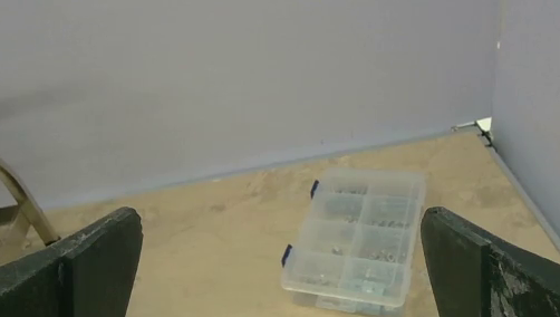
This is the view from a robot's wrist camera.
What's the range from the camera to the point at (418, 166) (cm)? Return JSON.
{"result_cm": 70.2}

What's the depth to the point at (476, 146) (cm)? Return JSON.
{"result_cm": 71.1}

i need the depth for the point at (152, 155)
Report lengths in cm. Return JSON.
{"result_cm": 78.1}

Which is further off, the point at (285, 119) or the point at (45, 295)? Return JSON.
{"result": "point at (285, 119)"}

